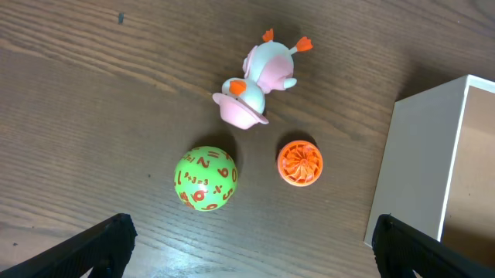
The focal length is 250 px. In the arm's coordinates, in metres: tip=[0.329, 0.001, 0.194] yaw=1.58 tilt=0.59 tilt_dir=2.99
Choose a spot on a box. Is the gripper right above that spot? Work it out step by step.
Box: pixel (435, 191)
Spot straight below the gripper: (231, 193)
Error right in the picture ≈ 0.178 m
Error up in the picture ≈ 0.004 m
Picture right, in the arm's axes = (cos(yaw), sin(yaw)) = (cos(1.58), sin(1.58)) = (-0.009, 1.000)
Picture up, in the arm's axes = (-sin(yaw), cos(yaw)) = (-1.000, -0.009)
Move = error right · picture right + error up · picture up = 0.178 · (-0.009, 1.000) + 0.004 · (-1.000, -0.009) = (-0.006, 0.178) m
Target = tip + move = (0.329, 0.001) + (-0.006, 0.178) = (0.323, 0.179) m
Length of the move = √((-0.006)² + 0.178²) = 0.178 m
Lined up (within 0.02 m)? 0.178 ≥ 0.02, so no
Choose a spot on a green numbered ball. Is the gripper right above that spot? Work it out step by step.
Green numbered ball: pixel (205, 177)
Spot straight below the gripper: (231, 193)
Error right in the picture ≈ -0.024 m
Error up in the picture ≈ 0.016 m
Picture right, in the arm's axes = (cos(yaw), sin(yaw)) = (cos(1.58), sin(1.58)) = (-0.009, 1.000)
Picture up, in the arm's axes = (-sin(yaw), cos(yaw)) = (-1.000, -0.009)
Move = error right · picture right + error up · picture up = -0.024 · (-0.009, 1.000) + 0.016 · (-1.000, -0.009) = (-0.016, -0.024) m
Target = tip + move = (0.329, 0.001) + (-0.016, -0.024) = (0.313, -0.023) m
Length of the move = √((-0.016)² + (-0.024)²) = 0.029 m
Lined up (within 0.02 m)? 0.029 ≥ 0.02, so no
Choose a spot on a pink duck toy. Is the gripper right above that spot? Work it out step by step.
Pink duck toy: pixel (268, 62)
Spot straight below the gripper: (231, 193)
Error right in the picture ≈ 0.037 m
Error up in the picture ≈ 0.136 m
Picture right, in the arm's axes = (cos(yaw), sin(yaw)) = (cos(1.58), sin(1.58)) = (-0.009, 1.000)
Picture up, in the arm's axes = (-sin(yaw), cos(yaw)) = (-1.000, -0.009)
Move = error right · picture right + error up · picture up = 0.037 · (-0.009, 1.000) + 0.136 · (-1.000, -0.009) = (-0.136, 0.036) m
Target = tip + move = (0.329, 0.001) + (-0.136, 0.036) = (0.193, 0.037) m
Length of the move = √((-0.136)² + 0.036²) = 0.141 m
Lined up (within 0.02 m)? 0.141 ≥ 0.02, so no
